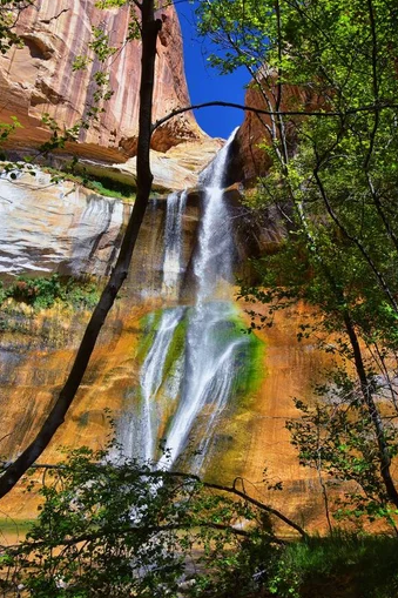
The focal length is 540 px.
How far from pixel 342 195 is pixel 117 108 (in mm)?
20350

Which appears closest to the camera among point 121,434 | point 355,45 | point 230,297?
point 355,45

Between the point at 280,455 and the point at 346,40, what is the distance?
367 inches

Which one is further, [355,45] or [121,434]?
[121,434]

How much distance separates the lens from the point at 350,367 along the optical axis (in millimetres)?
15653

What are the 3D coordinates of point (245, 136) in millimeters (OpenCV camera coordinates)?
(2246, -7764, 26222)

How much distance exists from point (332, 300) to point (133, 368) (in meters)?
11.0

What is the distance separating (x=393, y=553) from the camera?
5.62 metres

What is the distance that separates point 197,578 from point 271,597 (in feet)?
5.08

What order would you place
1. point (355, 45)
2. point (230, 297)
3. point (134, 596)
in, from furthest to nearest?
point (230, 297) → point (355, 45) → point (134, 596)

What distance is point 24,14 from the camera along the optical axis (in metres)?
21.7

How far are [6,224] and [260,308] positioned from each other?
10217mm

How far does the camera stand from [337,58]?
19.2ft

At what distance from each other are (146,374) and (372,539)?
34.8 ft

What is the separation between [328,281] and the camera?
6.34m

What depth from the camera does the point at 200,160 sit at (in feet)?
99.0

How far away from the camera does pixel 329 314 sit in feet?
24.5

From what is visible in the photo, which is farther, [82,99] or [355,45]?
[82,99]

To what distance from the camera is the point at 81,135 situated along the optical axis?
2400 cm

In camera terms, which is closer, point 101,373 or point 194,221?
point 101,373

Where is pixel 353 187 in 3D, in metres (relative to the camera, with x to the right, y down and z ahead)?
(1.93, -1.39, 6.83)

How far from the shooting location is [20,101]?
70.5 feet

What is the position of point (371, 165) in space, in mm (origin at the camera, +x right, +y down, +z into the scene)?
(1839, -1426, 5862)
